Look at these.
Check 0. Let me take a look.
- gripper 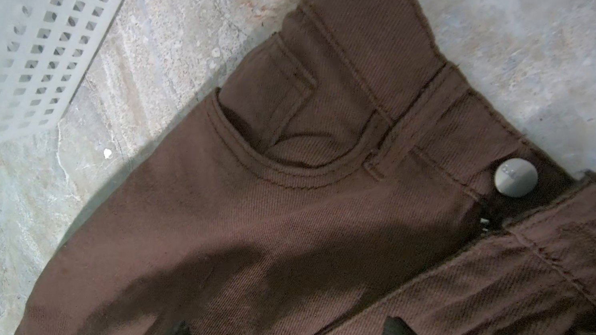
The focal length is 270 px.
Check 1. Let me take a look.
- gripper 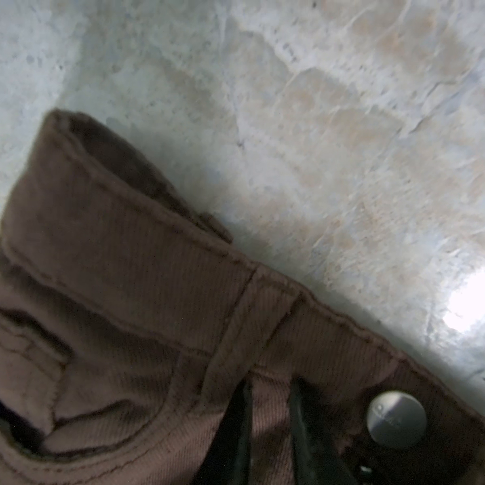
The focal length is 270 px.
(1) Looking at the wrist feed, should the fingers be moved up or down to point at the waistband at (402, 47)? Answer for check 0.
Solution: up
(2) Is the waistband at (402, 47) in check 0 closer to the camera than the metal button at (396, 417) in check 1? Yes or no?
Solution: no
